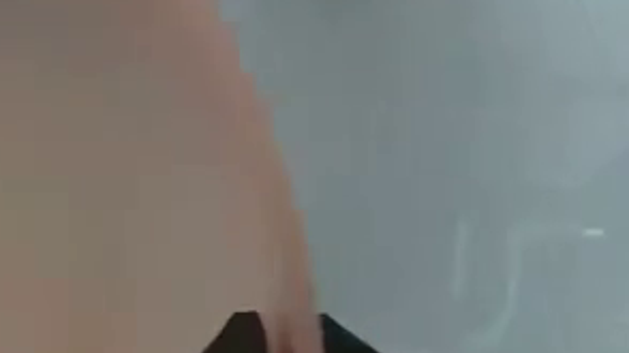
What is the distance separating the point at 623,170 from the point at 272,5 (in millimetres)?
199

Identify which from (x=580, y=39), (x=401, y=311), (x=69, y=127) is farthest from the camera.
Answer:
(x=580, y=39)

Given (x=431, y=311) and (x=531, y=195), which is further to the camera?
(x=531, y=195)

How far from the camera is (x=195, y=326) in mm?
150

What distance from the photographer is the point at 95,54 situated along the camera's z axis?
0.159m

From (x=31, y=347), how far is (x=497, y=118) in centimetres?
28.2

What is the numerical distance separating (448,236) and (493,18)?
160 millimetres

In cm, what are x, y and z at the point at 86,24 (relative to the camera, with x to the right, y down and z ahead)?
(-5.3, -3.6, 15.9)

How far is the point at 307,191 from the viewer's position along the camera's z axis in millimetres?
321

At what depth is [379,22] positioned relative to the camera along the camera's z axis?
0.403m

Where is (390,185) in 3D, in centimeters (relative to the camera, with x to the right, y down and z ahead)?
(3.4, 0.4, 33.3)

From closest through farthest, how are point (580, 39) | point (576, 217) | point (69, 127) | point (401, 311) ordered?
1. point (69, 127)
2. point (401, 311)
3. point (576, 217)
4. point (580, 39)

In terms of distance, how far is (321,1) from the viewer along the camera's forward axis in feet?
1.328

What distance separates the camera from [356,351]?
0.298ft

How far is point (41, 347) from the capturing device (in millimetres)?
147

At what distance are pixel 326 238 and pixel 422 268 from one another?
43 millimetres

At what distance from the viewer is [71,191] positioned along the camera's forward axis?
0.508 ft

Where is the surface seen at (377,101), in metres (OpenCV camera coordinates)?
(0.030, -0.037, 0.365)

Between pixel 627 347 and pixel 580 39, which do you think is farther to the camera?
pixel 580 39

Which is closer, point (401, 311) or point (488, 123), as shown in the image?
point (401, 311)

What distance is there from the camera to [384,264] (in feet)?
1.004

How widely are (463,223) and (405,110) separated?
2.72 inches

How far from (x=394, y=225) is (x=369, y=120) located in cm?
6.2
